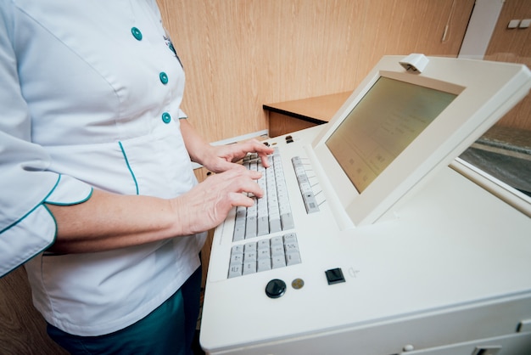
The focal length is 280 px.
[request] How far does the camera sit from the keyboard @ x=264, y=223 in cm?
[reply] Depth: 59.5 cm.
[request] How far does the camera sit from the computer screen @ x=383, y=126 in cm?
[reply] I'd estimate 62.5 cm.
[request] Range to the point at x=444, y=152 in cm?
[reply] I'd say 45.5 cm.
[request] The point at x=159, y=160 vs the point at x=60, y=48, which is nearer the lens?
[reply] I'd say the point at x=60, y=48.
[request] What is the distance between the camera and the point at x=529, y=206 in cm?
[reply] Maybe 51.2 cm.
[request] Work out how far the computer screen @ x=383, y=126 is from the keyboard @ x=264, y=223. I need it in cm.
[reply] About 33.7 cm.
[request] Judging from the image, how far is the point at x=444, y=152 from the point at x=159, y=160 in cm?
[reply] ~54.9 cm
